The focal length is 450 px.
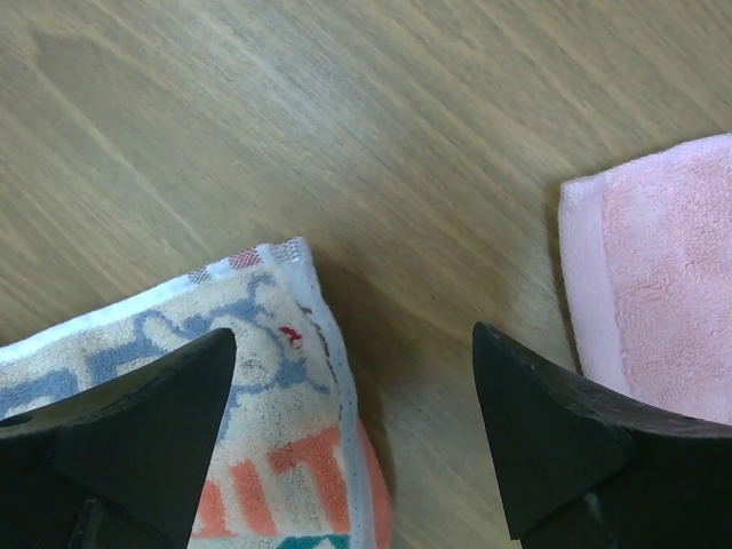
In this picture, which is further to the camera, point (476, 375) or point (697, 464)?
point (476, 375)

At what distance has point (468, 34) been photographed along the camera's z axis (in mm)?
147

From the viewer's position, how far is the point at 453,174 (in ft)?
0.510

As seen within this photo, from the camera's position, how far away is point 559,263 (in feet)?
0.512

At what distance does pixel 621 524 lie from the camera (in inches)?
2.55

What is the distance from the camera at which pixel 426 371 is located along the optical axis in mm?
170

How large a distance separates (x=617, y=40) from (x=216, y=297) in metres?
0.162

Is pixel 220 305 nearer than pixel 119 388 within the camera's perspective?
No

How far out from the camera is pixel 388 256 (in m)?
0.164

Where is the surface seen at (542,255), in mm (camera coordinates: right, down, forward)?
(60, -8, 156)

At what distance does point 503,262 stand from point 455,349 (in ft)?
0.118

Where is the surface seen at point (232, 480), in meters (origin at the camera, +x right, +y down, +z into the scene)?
(-0.053, 0.080, 0.177)

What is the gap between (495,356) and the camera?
4.76 inches

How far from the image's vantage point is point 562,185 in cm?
14.8

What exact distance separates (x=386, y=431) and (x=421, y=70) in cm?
13.3

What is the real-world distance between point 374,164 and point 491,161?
0.131ft

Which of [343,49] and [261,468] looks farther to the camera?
[261,468]

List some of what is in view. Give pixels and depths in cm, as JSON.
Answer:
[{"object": "pink towel", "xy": [663, 297], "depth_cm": 14.7}, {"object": "printed towel", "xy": [264, 459], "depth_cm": 17.5}]
